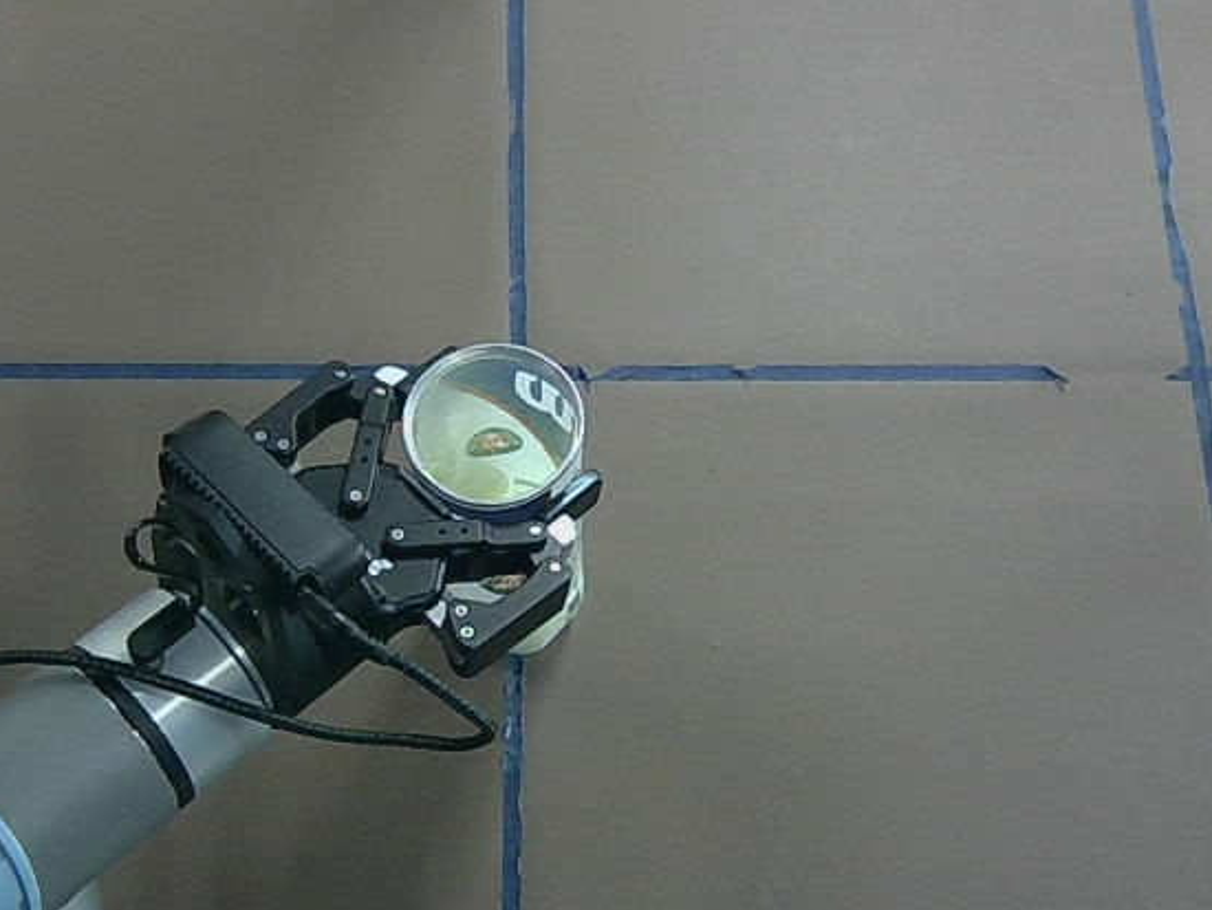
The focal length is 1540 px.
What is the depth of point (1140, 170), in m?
0.945
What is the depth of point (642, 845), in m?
0.799
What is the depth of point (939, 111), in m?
0.970
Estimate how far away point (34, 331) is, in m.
0.902
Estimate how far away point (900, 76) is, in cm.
97.6
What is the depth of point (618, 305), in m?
0.914
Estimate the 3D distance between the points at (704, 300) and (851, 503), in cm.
15.3
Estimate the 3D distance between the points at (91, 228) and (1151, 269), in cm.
64.1
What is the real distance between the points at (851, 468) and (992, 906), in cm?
25.4
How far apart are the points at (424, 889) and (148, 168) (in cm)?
47.1
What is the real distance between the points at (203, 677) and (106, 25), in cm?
58.5
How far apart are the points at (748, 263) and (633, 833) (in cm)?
35.3
